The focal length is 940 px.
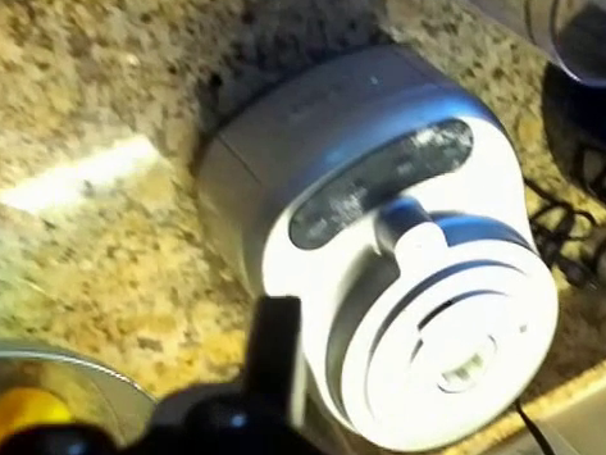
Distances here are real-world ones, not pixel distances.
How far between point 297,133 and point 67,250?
18.9 centimetres

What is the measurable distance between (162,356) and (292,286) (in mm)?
194

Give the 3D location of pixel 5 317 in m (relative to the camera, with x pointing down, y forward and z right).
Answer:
(0.063, 0.669, -0.206)

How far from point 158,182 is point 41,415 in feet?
0.586

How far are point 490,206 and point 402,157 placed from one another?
8.2 cm

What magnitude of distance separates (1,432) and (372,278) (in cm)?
27.2

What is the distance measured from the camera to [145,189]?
2.193ft

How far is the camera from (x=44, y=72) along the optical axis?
60.1cm

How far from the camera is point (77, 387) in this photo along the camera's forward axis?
0.647 metres

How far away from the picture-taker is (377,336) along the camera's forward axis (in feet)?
1.971

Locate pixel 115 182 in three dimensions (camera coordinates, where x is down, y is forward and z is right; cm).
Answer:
(-3.0, 65.7, -12.7)

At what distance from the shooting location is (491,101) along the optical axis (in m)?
0.770

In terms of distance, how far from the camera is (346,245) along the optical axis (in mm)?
593

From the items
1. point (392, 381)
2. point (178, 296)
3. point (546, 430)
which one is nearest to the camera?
point (392, 381)

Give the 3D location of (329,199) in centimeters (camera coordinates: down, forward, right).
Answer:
(-1.7, 57.5, 1.7)

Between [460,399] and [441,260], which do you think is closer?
[441,260]

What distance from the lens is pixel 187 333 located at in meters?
0.745

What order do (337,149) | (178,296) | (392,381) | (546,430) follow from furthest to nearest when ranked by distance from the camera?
(546,430), (178,296), (392,381), (337,149)

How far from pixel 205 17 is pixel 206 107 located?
6.3cm

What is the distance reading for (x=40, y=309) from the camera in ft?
2.228

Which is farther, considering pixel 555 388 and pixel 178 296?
pixel 555 388

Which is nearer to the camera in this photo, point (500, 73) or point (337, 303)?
point (337, 303)

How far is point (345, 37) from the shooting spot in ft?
2.238
